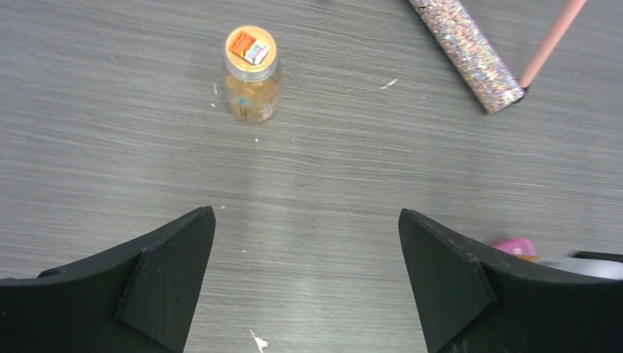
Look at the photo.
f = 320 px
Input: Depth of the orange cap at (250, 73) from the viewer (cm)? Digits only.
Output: 23
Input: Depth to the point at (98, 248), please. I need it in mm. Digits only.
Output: 275
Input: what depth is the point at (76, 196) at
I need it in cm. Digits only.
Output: 28
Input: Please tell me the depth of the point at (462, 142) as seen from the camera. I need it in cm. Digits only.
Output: 35
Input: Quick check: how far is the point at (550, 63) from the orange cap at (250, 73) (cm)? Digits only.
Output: 39
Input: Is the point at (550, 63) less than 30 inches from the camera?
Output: Yes.
